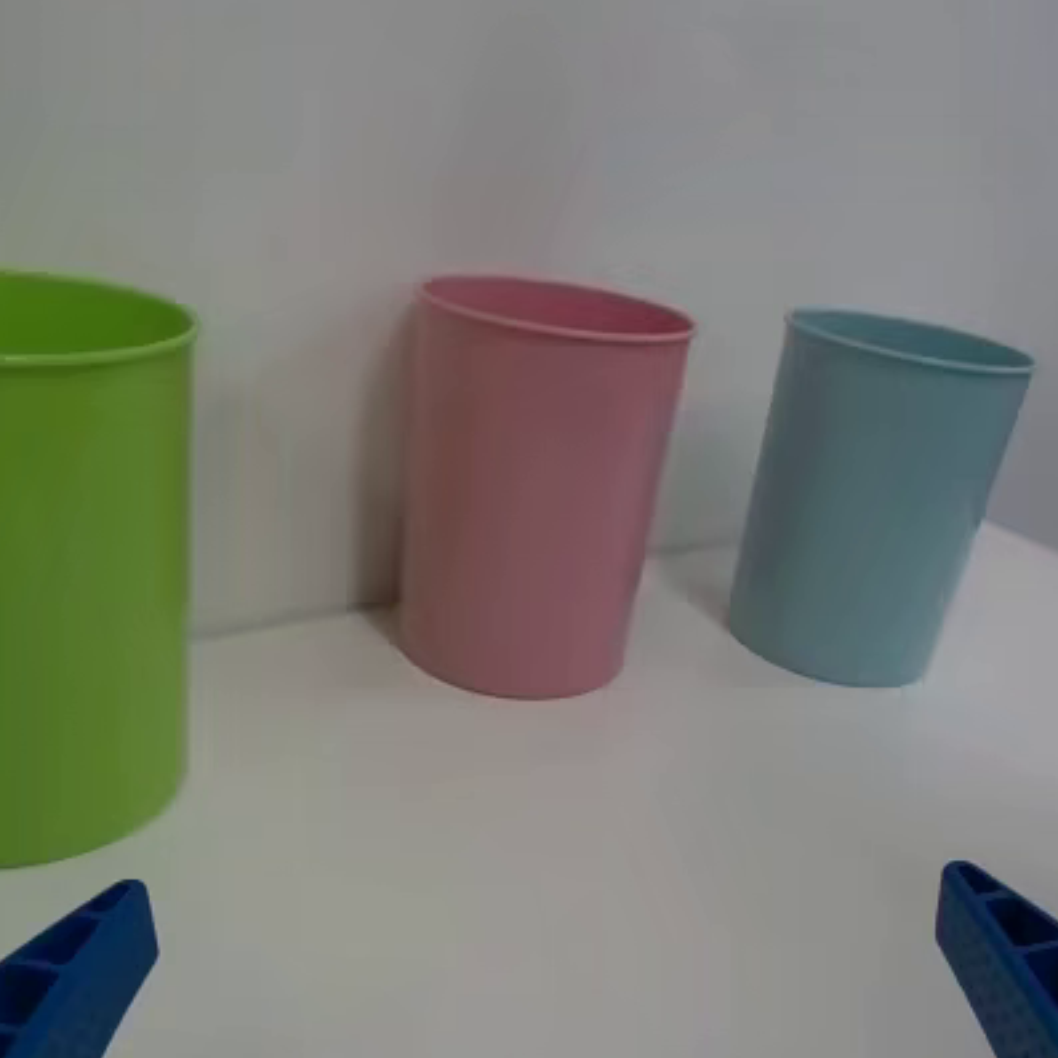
I'm wondering whether the light blue bin at pixel (867, 497) is less wide than 4 inches.
Answer: No.
Can u tell how long the light blue bin at pixel (867, 497) is
Spell it out.
Answer: Ten inches.
please estimate depth for the light blue bin at pixel (867, 497)
Spell it out.
Answer: Twenty-five inches.
Can you see whether the green bin at pixel (41, 563) or the pink bin at pixel (536, 489) is farther from the camera?
Answer: The pink bin.
